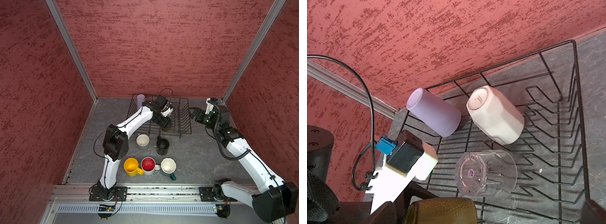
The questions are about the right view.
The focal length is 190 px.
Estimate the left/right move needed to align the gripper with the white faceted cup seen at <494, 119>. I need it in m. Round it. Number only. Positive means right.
0.02
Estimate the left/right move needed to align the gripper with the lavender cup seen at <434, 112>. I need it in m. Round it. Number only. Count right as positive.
-0.12
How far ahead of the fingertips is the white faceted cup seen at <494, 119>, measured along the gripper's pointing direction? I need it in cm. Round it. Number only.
23
